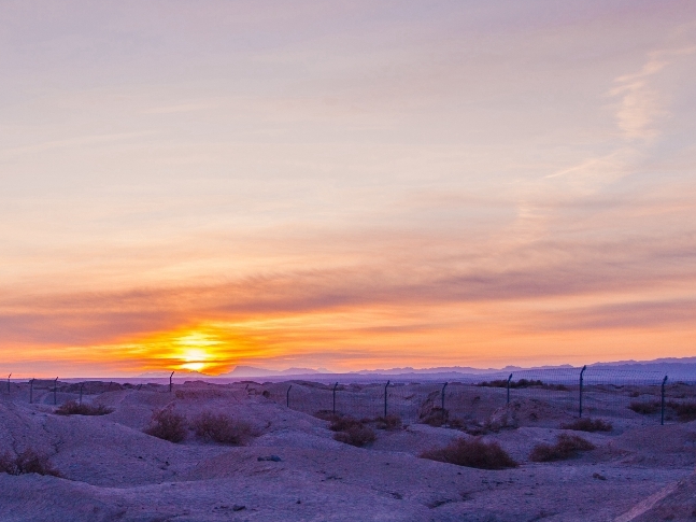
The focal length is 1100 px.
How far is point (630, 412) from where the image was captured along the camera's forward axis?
1955 inches

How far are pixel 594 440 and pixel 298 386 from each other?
33593mm

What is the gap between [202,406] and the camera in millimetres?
36212

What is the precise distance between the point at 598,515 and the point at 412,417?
31324 millimetres

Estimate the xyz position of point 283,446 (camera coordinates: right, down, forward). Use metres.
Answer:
(-1.43, 4.05, 23.57)

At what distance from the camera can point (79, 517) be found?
16817 mm

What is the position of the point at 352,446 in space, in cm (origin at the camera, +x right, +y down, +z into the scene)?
(7, 487, 2848)

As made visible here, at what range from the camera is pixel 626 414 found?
48.2 meters

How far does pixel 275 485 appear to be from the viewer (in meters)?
19.2

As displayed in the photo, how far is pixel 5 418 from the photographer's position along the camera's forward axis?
30560 mm

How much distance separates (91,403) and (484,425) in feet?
60.4

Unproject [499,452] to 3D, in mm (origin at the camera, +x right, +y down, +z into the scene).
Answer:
(3386, 4416, 25240)

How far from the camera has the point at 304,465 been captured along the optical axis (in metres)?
21.7

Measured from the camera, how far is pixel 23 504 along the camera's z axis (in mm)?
18068

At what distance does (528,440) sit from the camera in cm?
2979
